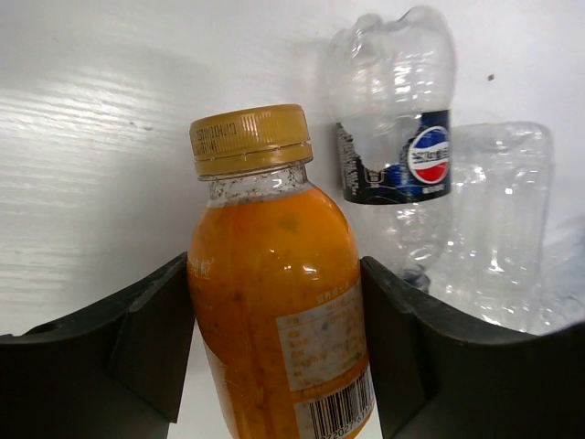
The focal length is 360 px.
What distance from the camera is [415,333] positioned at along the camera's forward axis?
0.263 ft

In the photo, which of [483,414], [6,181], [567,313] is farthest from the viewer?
[567,313]

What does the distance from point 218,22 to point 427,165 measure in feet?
0.400

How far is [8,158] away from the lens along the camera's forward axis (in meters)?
0.151

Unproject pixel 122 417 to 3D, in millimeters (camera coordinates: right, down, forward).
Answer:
(-39, 44, 80)

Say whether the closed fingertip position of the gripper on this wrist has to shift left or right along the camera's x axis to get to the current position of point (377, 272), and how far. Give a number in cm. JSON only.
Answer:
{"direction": "right", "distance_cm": 3.4}

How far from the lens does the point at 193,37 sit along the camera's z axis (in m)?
0.170

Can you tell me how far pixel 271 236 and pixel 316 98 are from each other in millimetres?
120

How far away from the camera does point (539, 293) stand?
0.286 m

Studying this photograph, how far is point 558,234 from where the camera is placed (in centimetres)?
30.2

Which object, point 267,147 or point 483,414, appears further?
point 267,147

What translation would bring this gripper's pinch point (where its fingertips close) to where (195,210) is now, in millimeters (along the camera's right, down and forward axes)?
(-46, -23, 34)

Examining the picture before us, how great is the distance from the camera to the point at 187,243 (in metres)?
0.185

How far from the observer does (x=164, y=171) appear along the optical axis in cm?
17.5

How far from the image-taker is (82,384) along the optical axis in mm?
65

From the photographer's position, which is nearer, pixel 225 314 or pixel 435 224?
pixel 225 314

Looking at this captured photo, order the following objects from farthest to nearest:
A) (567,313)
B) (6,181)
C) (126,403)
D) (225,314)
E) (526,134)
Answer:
(567,313) > (526,134) > (6,181) > (225,314) > (126,403)

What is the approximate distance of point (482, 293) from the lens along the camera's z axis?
0.688ft

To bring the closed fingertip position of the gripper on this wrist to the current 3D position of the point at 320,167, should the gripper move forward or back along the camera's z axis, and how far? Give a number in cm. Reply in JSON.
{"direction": "forward", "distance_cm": 5.7}

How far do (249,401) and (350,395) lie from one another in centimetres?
3.3

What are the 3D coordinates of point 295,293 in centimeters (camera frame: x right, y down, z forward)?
(0.0, 2.0, 10.4)

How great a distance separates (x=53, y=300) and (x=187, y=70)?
12.6 cm

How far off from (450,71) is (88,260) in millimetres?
195

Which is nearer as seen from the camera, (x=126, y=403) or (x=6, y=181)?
(x=126, y=403)

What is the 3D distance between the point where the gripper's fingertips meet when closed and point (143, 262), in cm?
7.5

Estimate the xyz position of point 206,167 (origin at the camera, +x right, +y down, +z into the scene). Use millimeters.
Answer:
(-29, -18, 115)

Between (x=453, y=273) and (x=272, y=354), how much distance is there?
14.5cm
